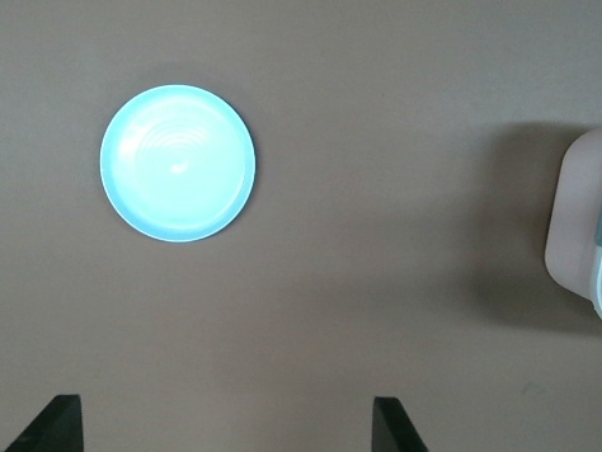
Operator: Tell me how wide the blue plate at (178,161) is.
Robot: 0.186 m
